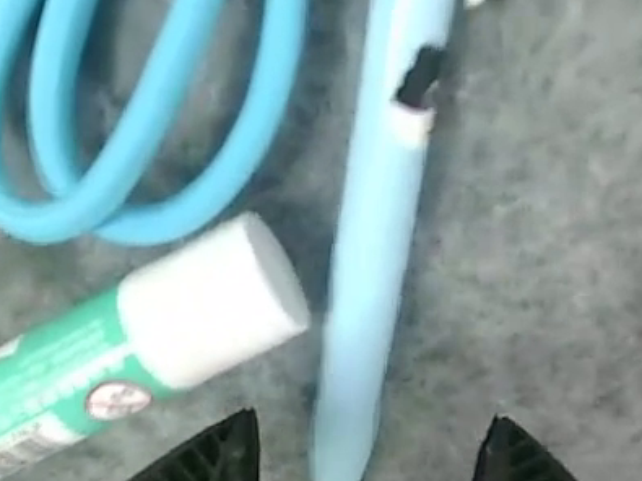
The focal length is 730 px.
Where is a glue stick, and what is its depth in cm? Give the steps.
Pixel: (218, 301)
Endpoints: (35, 329), (88, 435)
Size in the image = sqrt((88 - 35)**2 + (435 - 329)**2) = 119 px
Real size ~ 1.8 cm
Depth = focal length * real size / size in the image = 730 * 1.8 / 119 = 11.0 cm
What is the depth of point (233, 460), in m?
0.114
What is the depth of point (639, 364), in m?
0.127
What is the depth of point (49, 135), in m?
0.105
